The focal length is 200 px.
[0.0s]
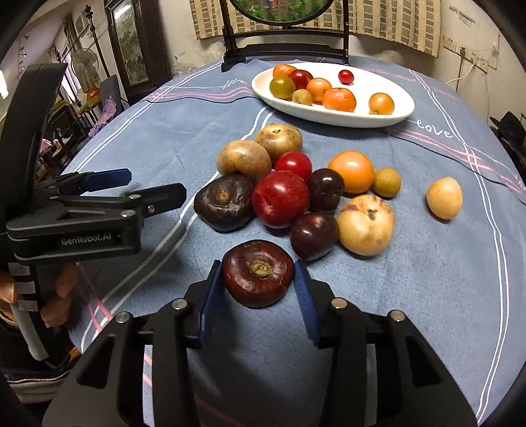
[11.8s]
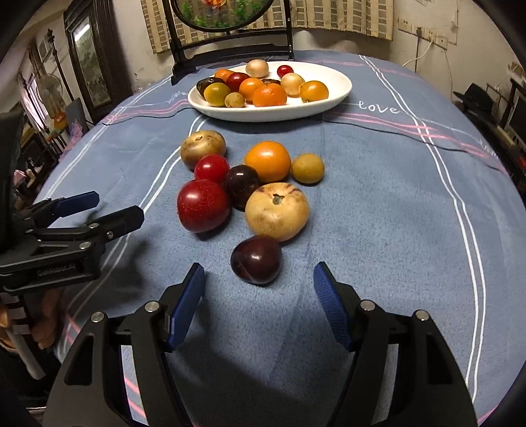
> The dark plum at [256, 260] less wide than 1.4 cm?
No.
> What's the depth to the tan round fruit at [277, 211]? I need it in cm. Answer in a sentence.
As far as I can tell, the tan round fruit at [277, 211] is 11.9 cm from the camera.
